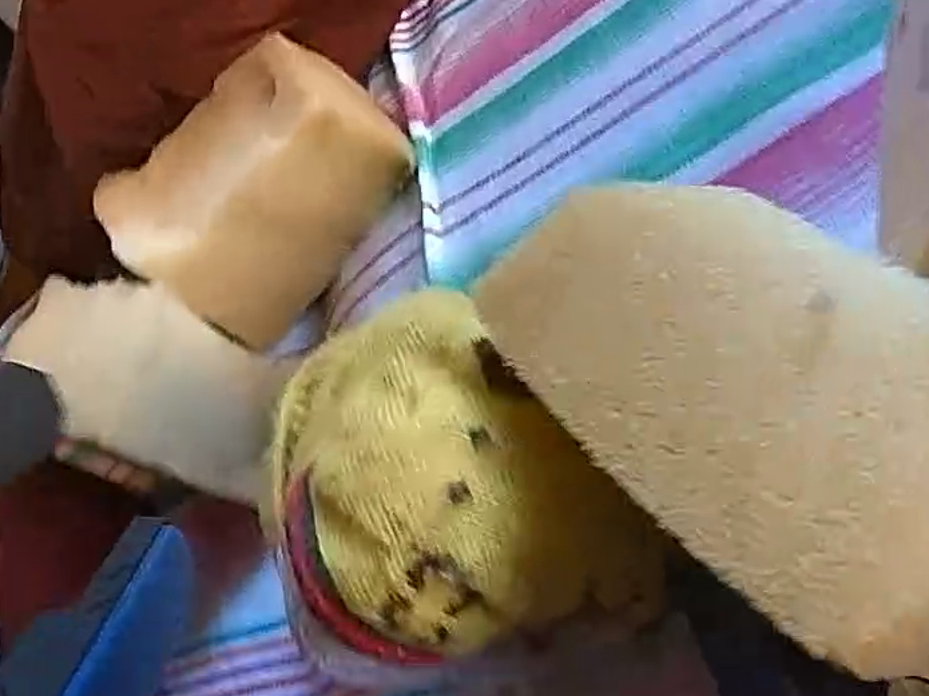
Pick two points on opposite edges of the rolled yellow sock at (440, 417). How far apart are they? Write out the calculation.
Real size ~ 5.1 cm
Edge pixels: (412, 291), (492, 648)
Size in pixels = sqrt((492 - 412)**2 + (648 - 291)**2) = 366 px
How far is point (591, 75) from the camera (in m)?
0.186
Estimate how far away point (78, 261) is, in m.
0.308
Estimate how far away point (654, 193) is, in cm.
9.3
